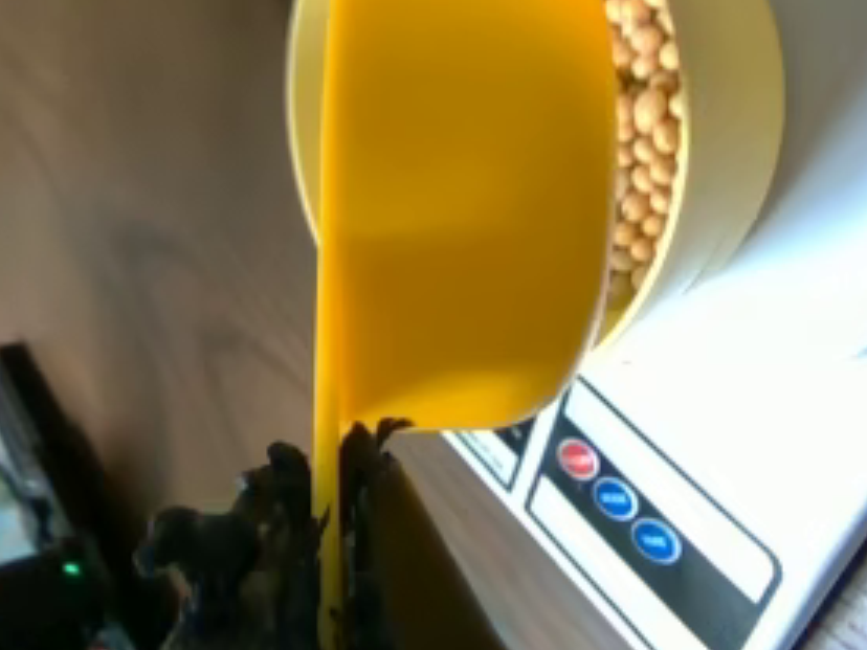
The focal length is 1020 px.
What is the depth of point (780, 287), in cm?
19.9
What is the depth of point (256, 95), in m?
0.427
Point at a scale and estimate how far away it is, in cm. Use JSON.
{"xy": [698, 482], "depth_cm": 23.8}
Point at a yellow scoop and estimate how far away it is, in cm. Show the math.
Location: (475, 76)
Edges: (320, 251), (603, 265)
Span in the image = sqrt((603 - 320)^2 + (265 - 251)^2) = 283 px
Physical span: about 3.1 cm
Distance = focal length * physical span / span in the image = 1020 * 3.1 / 283 = 11.2 cm
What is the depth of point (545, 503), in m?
0.288
